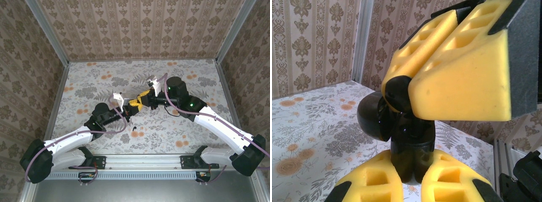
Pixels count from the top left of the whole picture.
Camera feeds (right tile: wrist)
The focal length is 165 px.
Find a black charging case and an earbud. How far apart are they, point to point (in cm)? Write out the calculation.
Black charging case: pixel (411, 141), depth ≈ 6.8 cm
Earbud: pixel (397, 90), depth ≈ 6.5 cm
Offset in the image plane ≈ 2.1 cm
Depth offset = 6.8 − 6.5 = 0.3 cm
Straight-line distance = √(offset in the image plane² + depth offset²) = √(2.1² + 0.3²) = 2.1 cm
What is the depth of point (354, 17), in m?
0.734
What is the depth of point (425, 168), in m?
0.071
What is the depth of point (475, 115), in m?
0.061
